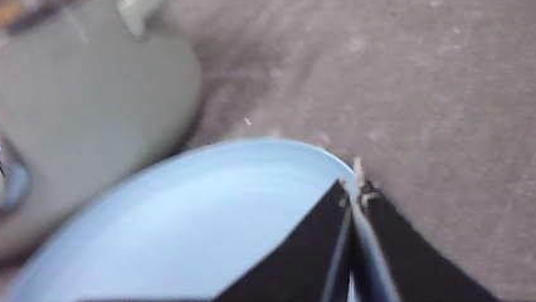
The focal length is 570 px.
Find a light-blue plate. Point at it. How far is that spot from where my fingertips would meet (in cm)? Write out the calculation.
Where the fingertips would meet: at (353, 192), depth ~ 13.4 cm
Light-blue plate: at (199, 217), depth ~ 34.2 cm
Forward = object depth - fingertip depth = 34.2 - 13.4 = 20.8 cm
Right of the fingertips ~ -9.3 cm
Down from the fingertips ~ 5.5 cm
Total distance = sqrt(forward**2 + right**2 + down**2) = sqrt(20.8**2 + (-9.3)**2 + 5.5**2) = 23.4 cm
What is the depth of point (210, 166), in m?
0.361
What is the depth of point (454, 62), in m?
0.422
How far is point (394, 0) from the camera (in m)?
0.549
